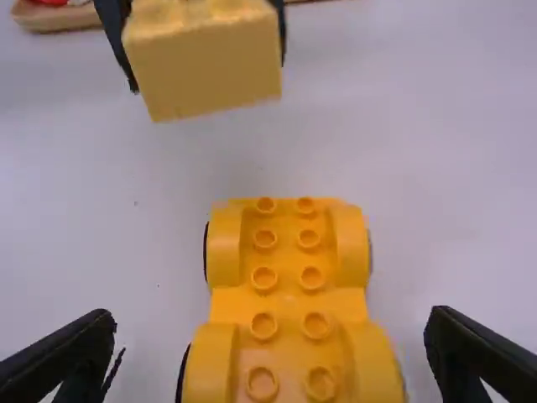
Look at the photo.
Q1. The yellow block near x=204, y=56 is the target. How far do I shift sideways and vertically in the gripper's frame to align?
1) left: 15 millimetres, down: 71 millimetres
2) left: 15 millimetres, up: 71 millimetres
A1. 2) left: 15 millimetres, up: 71 millimetres

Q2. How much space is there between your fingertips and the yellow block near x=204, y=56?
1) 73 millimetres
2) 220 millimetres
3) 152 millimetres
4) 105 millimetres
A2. 1) 73 millimetres

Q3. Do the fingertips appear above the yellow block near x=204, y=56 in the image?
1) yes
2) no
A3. 2) no

